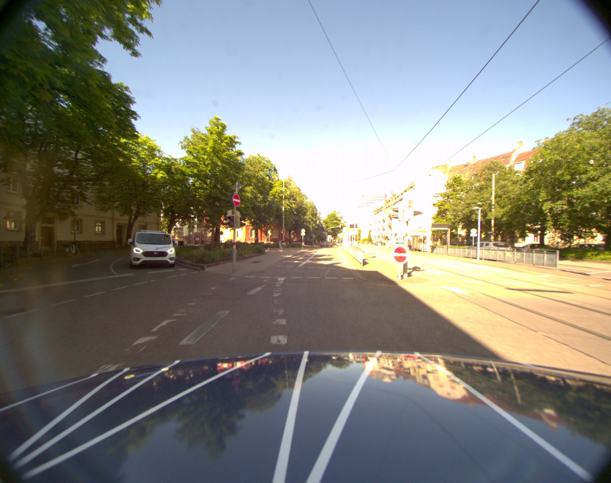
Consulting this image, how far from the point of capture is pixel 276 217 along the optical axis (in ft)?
119

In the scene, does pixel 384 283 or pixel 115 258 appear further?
pixel 115 258

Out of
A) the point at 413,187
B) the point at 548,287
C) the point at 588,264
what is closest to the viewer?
the point at 548,287

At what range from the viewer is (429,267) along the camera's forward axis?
565 inches

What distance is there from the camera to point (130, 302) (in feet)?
18.8

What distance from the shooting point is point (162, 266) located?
11.2m

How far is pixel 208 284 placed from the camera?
27.1 feet

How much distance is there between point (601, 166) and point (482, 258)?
1070cm

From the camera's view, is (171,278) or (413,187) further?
(413,187)

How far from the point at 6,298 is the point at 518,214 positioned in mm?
35109

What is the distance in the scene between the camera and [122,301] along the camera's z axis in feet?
19.0

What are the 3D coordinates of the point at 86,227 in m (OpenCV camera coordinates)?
(-25.41, -1.85, 24.75)

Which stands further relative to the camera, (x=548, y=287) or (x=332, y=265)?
(x=332, y=265)

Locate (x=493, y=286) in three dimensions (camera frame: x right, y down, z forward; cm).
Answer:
(719, 165, 827)

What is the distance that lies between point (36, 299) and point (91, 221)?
87.7 feet

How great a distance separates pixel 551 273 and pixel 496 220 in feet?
66.1

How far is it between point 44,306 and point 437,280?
13.1 metres

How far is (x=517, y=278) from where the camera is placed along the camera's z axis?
33.7 feet

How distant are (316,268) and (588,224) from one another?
2356cm

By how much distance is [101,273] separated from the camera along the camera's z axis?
10154mm

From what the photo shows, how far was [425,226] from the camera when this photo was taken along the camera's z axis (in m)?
56.4

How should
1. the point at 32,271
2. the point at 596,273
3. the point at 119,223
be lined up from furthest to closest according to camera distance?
the point at 119,223, the point at 596,273, the point at 32,271

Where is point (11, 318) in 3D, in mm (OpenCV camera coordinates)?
(-6540, 1650, 4754)
